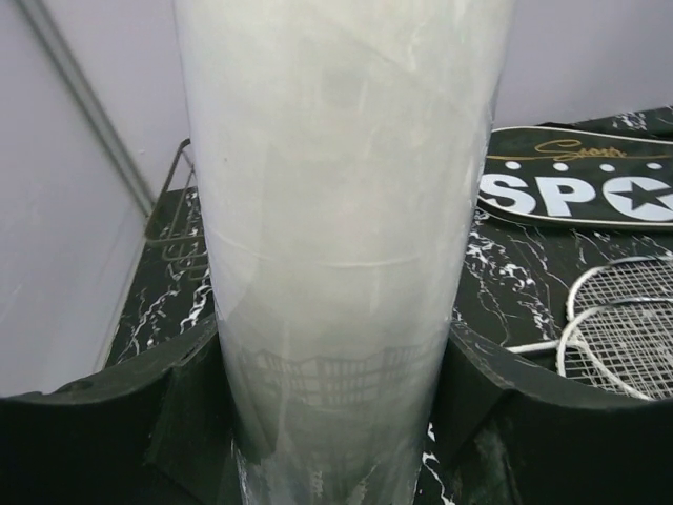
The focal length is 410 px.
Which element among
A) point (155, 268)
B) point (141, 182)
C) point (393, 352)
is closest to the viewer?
point (393, 352)

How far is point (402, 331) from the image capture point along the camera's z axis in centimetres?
8.4

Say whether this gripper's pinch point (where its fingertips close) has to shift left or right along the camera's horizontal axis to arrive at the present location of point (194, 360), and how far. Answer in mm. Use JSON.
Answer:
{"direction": "left", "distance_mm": 29}

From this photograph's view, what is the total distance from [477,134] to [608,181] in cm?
65.4

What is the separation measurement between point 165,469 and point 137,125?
2.338ft

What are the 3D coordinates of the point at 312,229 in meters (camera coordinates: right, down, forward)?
(-0.004, -0.005, 0.070)

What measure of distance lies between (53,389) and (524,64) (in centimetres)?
81.1

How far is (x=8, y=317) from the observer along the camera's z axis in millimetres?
434

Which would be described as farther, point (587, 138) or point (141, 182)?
point (141, 182)

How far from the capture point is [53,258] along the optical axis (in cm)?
51.0

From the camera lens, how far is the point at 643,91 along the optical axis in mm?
715

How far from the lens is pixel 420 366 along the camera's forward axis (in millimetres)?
93

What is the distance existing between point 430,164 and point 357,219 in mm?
15

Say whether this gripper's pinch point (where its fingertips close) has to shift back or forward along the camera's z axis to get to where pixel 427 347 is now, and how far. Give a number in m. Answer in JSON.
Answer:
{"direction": "back", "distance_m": 0.056}

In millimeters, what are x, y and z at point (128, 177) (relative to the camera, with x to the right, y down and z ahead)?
(-362, -137, 705)

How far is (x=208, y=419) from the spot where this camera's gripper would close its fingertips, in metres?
0.06

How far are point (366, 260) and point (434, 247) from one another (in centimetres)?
1.5

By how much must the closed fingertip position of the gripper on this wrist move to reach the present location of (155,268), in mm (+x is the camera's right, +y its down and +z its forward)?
(-276, 0, 471)

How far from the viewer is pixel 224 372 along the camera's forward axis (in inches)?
4.31

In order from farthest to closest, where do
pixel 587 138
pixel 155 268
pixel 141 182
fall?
1. pixel 141 182
2. pixel 587 138
3. pixel 155 268

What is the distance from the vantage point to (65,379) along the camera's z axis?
19.53 inches

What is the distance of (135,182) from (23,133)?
224mm

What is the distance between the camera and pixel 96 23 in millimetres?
559

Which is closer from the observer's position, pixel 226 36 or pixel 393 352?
pixel 226 36

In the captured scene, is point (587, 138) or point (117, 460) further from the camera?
point (587, 138)

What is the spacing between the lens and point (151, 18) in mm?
560

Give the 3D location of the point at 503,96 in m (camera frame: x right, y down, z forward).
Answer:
(0.283, -0.274, 0.697)
